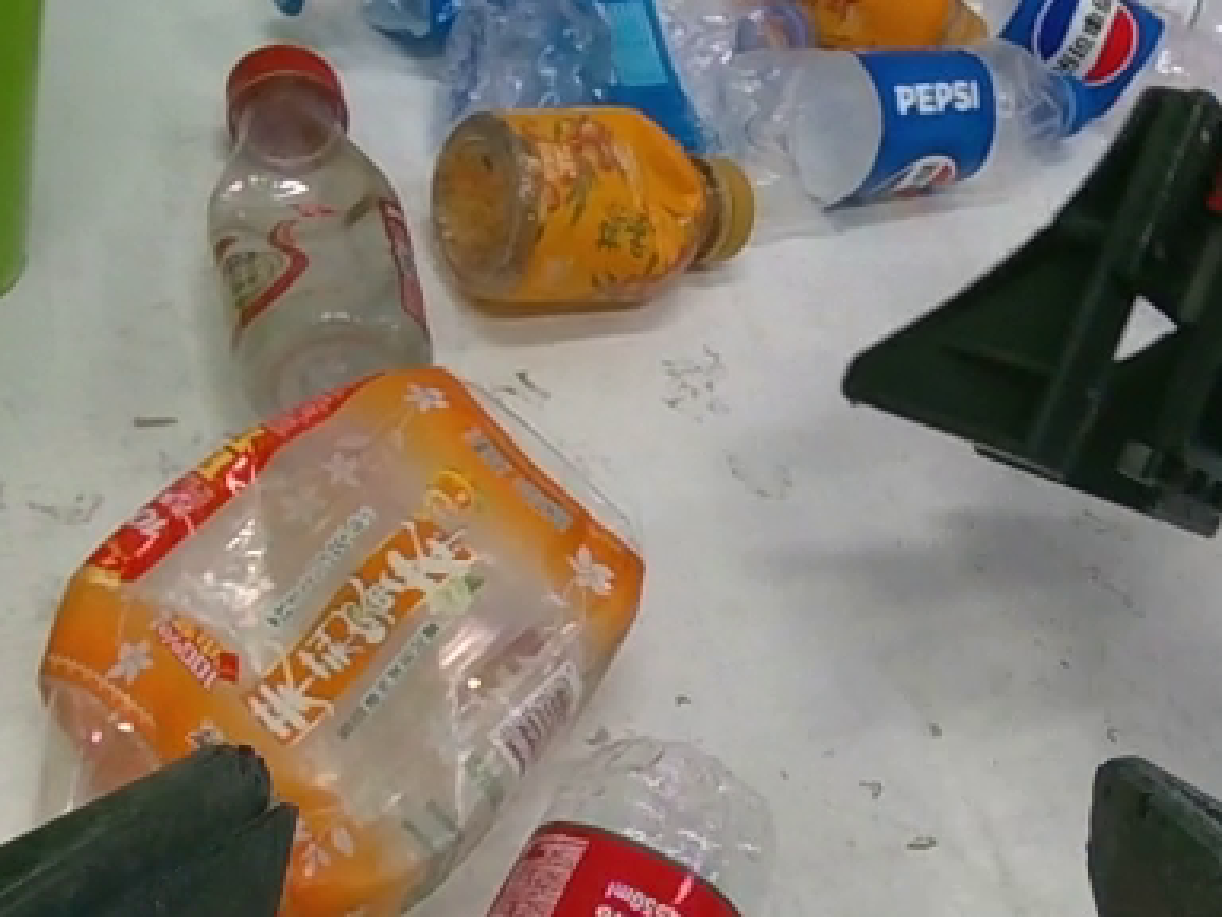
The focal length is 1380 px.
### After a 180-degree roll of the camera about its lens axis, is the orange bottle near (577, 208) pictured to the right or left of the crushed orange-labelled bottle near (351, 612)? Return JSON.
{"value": "left"}

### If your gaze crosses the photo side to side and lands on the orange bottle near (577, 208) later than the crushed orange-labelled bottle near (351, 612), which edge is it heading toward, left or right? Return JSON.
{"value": "right"}

